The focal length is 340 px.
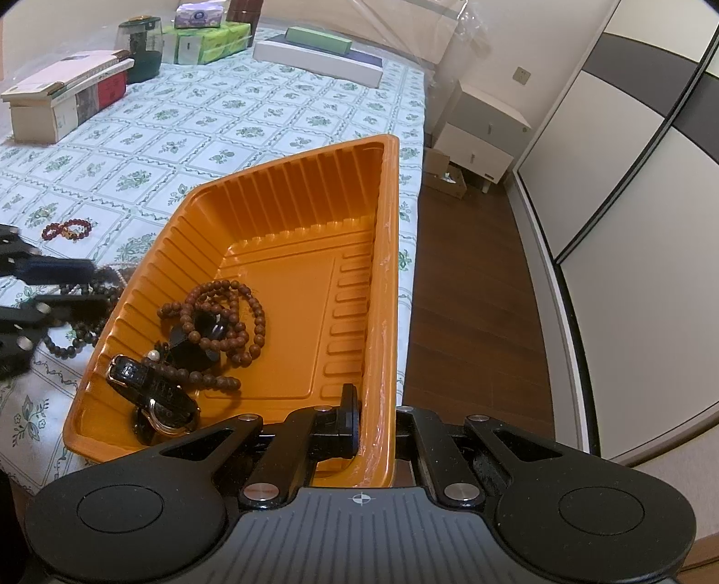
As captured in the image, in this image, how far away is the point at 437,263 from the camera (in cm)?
127.6

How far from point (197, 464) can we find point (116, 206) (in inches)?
15.34

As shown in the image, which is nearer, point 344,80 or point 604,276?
point 344,80

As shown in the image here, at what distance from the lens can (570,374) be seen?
978 millimetres

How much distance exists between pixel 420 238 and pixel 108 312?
1214mm

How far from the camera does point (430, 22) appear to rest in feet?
4.35

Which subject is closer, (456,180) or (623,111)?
(623,111)

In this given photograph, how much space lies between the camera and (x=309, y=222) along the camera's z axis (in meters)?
0.31

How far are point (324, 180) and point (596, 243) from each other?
4.042 feet

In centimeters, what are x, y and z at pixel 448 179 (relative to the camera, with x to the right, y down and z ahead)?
(44.3, -57.0, 162.0)

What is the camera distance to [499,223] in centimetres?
162.3

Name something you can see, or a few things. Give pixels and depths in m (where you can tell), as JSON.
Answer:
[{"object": "bed", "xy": [187, 118], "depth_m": 0.483}, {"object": "dark bead strand", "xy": [78, 342]}, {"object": "wooden floor", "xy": [471, 288], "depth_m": 1.243}, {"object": "orange tray", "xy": [288, 186], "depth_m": 0.296}, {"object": "small pearl", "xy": [153, 356]}, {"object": "brown bead necklace", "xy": [233, 315]}]

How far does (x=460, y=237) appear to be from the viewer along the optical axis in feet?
4.69

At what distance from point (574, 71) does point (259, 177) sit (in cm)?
204.4

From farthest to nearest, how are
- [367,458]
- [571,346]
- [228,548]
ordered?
[571,346]
[367,458]
[228,548]

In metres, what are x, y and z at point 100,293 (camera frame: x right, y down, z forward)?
(-0.229, -0.002, 0.240)

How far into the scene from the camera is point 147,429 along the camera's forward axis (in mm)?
177

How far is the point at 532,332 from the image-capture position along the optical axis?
1.20 m
